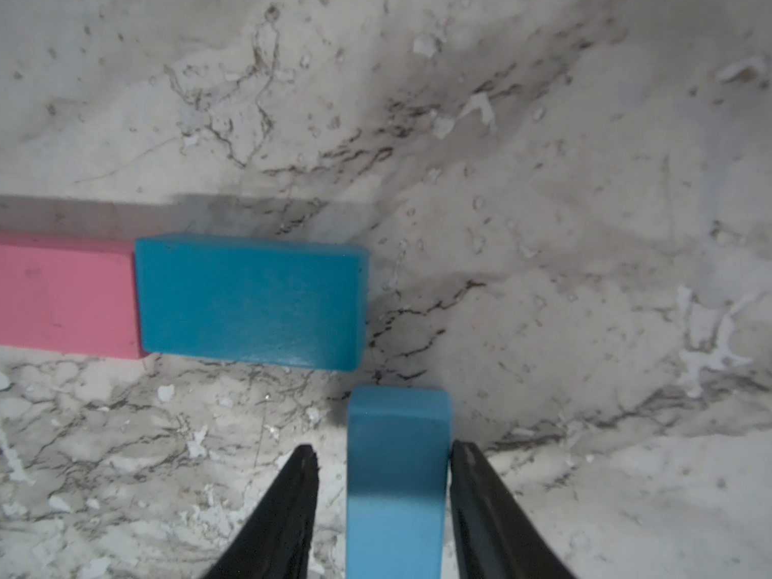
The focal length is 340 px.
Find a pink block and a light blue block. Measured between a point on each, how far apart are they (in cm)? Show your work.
Pink block: at (34, 294), depth: about 9.4 cm
Light blue block: at (396, 470), depth: about 9.2 cm
Difference in the image plane: about 10.9 cm
Depth difference = 9.4 - 9.2 = 0.2 cm
Distance = sqrt(difference in the image plane^2 + depth difference^2) = sqrt(10.9^2 + 0.2^2) = 10.9 cm
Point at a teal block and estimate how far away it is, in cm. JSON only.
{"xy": [251, 299], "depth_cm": 8.8}
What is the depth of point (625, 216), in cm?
9.0
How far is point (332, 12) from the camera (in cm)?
8.7
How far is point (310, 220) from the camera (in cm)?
9.7
